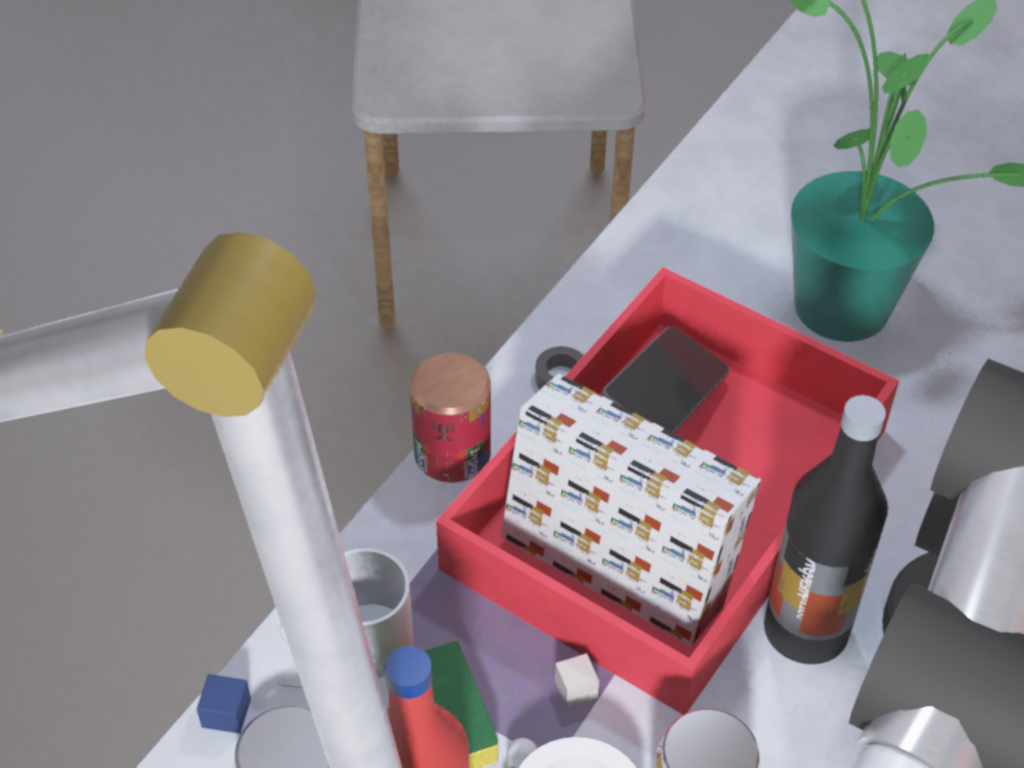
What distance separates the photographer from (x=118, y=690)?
2300mm

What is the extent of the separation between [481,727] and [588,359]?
38.3 centimetres

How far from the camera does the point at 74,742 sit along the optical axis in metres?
2.247

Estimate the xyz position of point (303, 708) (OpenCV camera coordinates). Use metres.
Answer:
(-0.172, 0.268, 1.346)

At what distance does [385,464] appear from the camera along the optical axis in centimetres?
256.4

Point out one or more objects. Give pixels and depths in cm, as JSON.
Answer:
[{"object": "can", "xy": [451, 417], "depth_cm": 146.2}, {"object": "box", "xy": [626, 507], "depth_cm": 136.8}]

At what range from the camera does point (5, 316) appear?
276.4 cm

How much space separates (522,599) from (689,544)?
0.541 ft

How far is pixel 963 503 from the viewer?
1181 mm

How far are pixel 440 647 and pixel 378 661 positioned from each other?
0.054 metres

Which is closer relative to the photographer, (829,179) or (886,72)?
(886,72)

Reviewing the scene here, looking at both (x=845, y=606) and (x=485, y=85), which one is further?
(x=485, y=85)

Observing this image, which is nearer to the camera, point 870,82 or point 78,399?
point 78,399

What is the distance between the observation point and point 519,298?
2.799 metres

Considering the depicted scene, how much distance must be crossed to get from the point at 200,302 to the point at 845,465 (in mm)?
686

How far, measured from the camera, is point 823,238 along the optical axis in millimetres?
1579

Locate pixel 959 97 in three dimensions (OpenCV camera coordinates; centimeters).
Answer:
(52.6, -33.7, 191.3)

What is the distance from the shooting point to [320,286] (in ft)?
9.235
